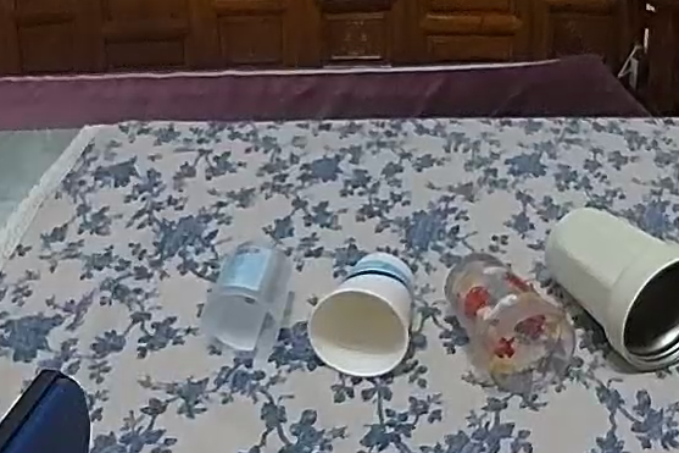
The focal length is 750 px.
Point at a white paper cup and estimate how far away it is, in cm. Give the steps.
Position in the image: (362, 325)
Edge pixels: (314, 309), (410, 318)
Size in pixels = √((410 − 314)² + (318 − 309)²) = 96 px
True size ≈ 6.7 cm
Distance from the camera = focal length × true size / size in pixels = 750 × 6.7 / 96 = 52.3 cm
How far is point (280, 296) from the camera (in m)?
0.564
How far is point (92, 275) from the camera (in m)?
0.631
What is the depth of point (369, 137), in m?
0.926
